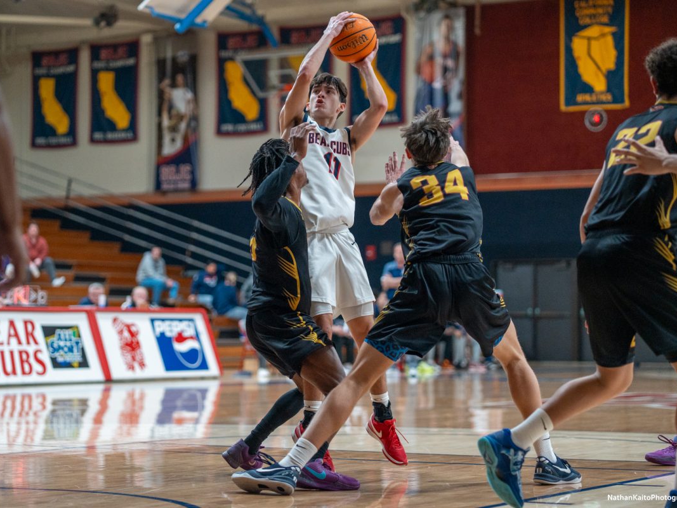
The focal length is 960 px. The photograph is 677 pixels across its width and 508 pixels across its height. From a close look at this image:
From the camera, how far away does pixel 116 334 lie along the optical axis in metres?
14.8

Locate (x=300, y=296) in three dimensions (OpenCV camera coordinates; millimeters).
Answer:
(-188, 208, 4701)

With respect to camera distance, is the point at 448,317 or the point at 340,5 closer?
the point at 448,317

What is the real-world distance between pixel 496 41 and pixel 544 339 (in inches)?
265

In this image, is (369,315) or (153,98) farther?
(153,98)

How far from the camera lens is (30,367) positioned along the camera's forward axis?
13.6 m

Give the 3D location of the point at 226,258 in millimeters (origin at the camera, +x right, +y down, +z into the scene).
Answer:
(-2774, 102, 23549)

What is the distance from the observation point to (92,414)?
8.81 metres

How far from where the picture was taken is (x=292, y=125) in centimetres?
532

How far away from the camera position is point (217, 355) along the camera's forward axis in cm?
1629

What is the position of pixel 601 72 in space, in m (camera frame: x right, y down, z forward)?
(5.54, -3.83, 20.24)

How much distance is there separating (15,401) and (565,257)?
1364cm

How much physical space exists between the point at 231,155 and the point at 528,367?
1930cm

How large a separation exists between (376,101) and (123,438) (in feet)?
10.3

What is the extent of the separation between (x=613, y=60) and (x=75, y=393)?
13461 millimetres

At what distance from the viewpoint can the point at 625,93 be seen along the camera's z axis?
20.1 meters

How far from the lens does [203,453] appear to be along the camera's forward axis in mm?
5881

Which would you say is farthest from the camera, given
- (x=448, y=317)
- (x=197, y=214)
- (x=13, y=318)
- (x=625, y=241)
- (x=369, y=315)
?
(x=197, y=214)

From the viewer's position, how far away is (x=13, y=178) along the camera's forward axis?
2105 mm

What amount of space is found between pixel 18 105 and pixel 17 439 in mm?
20135

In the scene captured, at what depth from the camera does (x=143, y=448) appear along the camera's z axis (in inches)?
242

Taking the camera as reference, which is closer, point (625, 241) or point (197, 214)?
point (625, 241)

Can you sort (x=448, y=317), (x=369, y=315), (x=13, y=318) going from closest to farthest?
1. (x=448, y=317)
2. (x=369, y=315)
3. (x=13, y=318)
